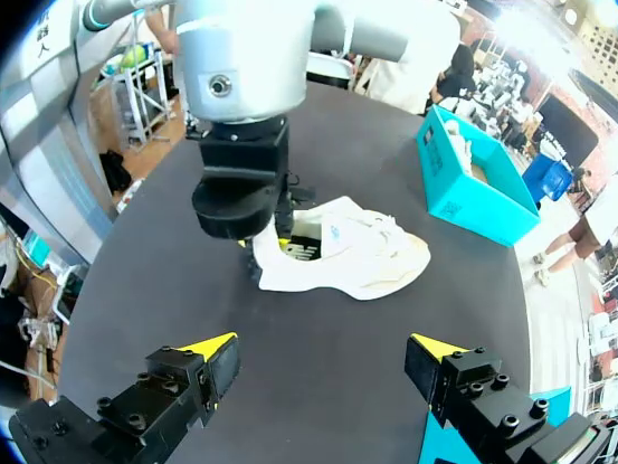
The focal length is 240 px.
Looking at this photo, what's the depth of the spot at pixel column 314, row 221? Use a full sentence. The camera is 33.3 centimetres from the spot at pixel column 314, row 221.
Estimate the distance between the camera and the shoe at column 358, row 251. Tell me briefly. Maybe 30.2 centimetres.
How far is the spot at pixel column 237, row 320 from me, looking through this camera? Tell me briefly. I'd say 31.1 centimetres.
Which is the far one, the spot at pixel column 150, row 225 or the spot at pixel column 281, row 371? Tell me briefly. The spot at pixel column 150, row 225 lies farther out.
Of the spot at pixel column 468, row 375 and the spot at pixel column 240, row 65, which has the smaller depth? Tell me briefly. Looks like the spot at pixel column 468, row 375.
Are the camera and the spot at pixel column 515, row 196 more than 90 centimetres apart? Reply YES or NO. NO
